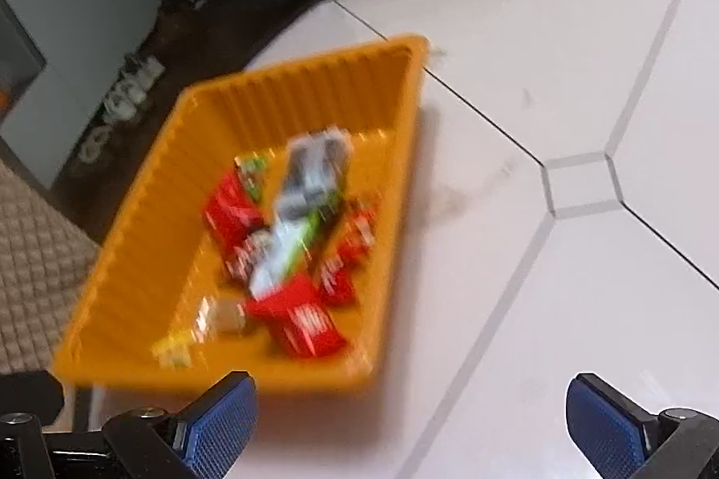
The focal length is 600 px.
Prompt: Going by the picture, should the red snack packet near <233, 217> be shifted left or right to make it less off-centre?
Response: right

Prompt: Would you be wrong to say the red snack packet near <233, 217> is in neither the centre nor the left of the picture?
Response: yes

